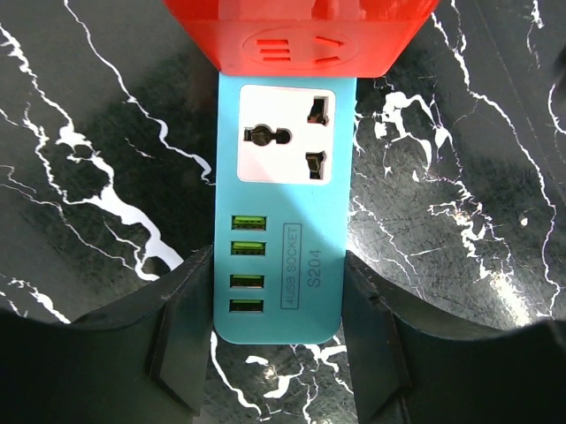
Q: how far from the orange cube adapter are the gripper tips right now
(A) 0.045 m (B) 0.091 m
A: (B)
